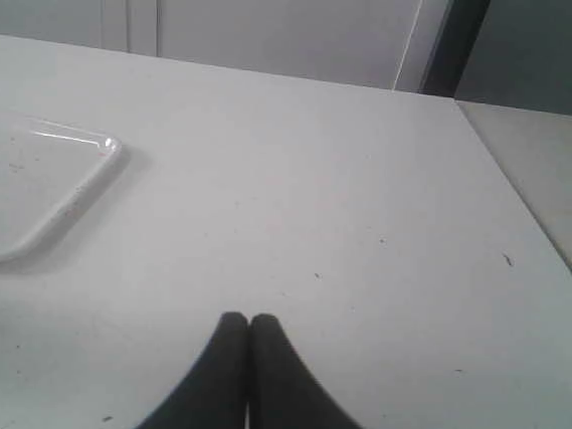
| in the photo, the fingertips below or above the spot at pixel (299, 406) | above |
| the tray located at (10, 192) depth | 40.7 centimeters |
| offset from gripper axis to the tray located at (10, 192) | left 19.0 centimeters / down 5.0 centimeters |
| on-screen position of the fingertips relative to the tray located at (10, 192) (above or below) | below |
